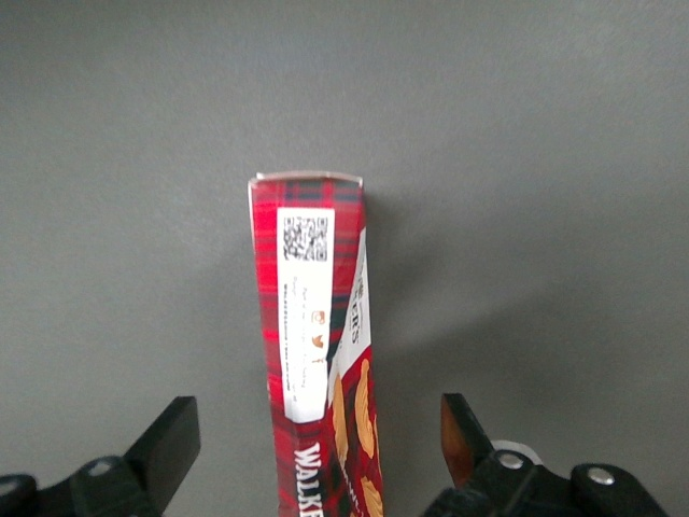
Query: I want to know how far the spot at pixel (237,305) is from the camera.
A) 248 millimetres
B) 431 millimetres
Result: A
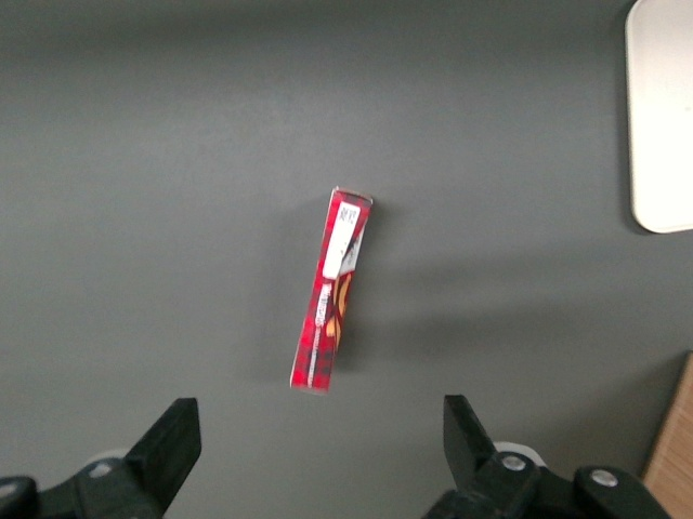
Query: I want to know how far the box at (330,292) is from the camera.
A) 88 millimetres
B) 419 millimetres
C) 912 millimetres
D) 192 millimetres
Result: B
